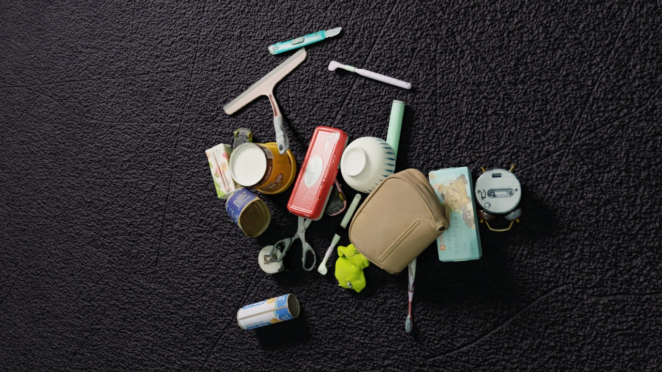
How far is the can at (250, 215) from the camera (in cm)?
103.5
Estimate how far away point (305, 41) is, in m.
1.067
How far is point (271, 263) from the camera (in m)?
1.048
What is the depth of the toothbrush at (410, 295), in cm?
94.8
